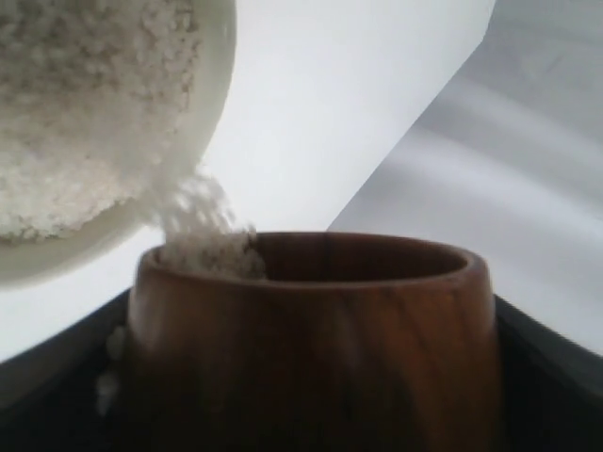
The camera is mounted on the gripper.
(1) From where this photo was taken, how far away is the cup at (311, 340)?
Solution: The cup at (311, 340) is at a depth of 2.7in.
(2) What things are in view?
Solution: A brown wood-grained container, a white container, small white grains, and dark gripper parts are in view.
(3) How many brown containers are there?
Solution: Just one.
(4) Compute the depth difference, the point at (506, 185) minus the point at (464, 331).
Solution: The distance from the camera to the point at (506, 185) minus the distance to the point at (464, 331) comes out to 22.3in.
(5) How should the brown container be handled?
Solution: Keep it upright and steady so the grains inside don't spill.
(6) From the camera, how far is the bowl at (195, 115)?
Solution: The distance from the camera to the bowl at (195, 115) comes out to 7.0in.
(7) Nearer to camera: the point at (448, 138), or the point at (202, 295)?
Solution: The point at (448, 138) and the point at (202, 295) differ in depth, and the closer of them is the point at (202, 295).
